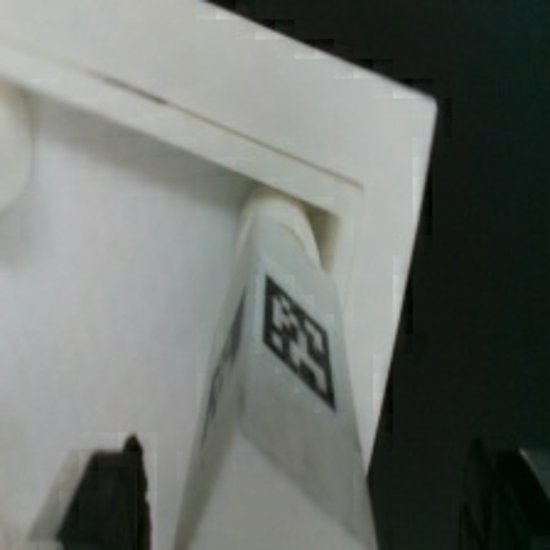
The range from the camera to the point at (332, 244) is 11.8 cm.
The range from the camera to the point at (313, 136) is 11.1 cm.
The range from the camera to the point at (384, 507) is 17.5 cm.
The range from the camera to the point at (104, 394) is 13.4 cm.
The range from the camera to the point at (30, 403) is 13.3 cm.
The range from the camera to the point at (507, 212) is 15.8 cm.
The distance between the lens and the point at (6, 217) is 12.1 cm.
